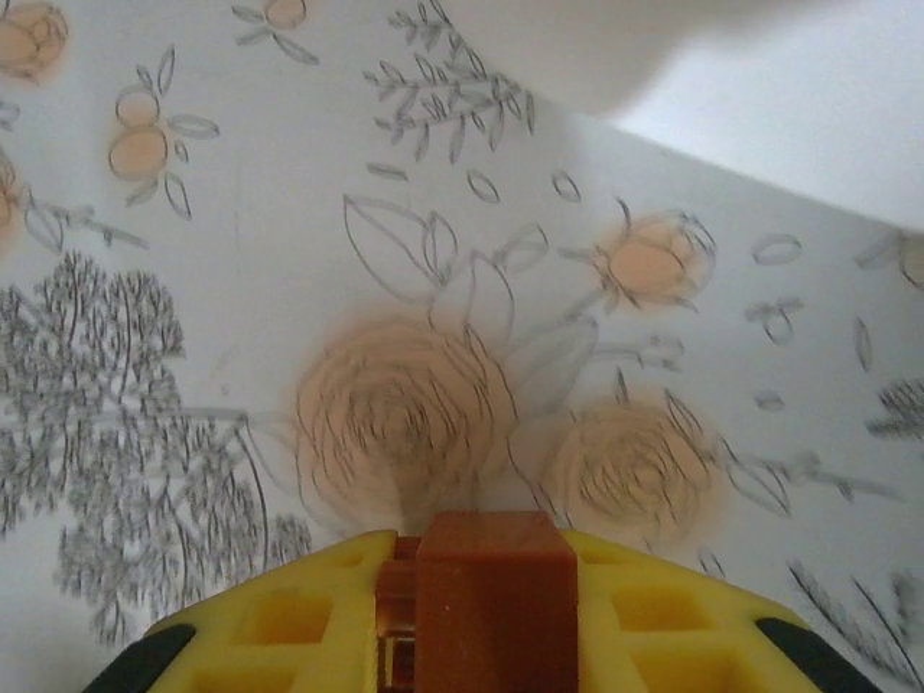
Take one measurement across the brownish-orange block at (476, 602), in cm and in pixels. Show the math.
Physical size ≈ 1.9 cm
Edges: (416, 602), (576, 602)
Size in pixels = 576 - 416 = 160 px
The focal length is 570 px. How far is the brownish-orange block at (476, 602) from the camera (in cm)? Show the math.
Distance from the camera = focal length × physical size / size in pixels = 570 × 1.9 / 160 = 6.8 cm
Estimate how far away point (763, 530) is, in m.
0.095
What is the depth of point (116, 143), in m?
0.115
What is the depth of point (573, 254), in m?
0.104
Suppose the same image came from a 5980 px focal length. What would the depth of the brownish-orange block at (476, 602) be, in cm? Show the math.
Distance from the camera = focal length × physical size / size in pixels = 5980 × 1.9 / 160 = 71.0 cm
